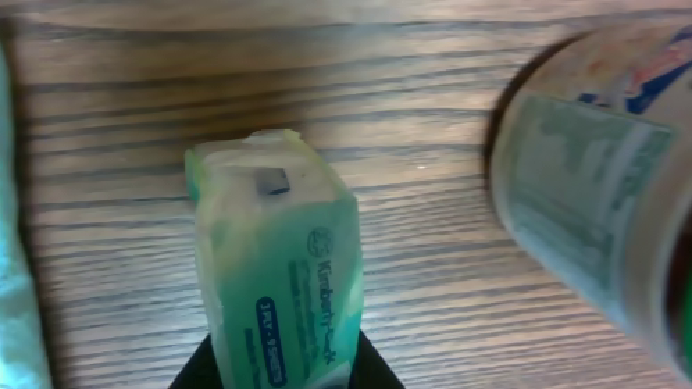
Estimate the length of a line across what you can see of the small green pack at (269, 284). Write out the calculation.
Physical size ≈ 2.5 cm
Opposite edges: (202, 292), (362, 275)
Apparent size = √((362 - 202)² + (292 - 275)²) = 161 px
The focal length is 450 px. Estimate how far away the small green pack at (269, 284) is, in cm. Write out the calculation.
Distance = focal length · physical size / apparent size = 450 · 2.5 / 161 = 7.0 cm
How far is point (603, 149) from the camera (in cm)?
8.1
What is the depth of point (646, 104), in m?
0.077
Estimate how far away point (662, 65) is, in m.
0.080
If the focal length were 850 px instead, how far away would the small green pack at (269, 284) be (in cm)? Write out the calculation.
Distance = focal length · physical size / apparent size = 850 · 2.5 / 161 = 13.2 cm
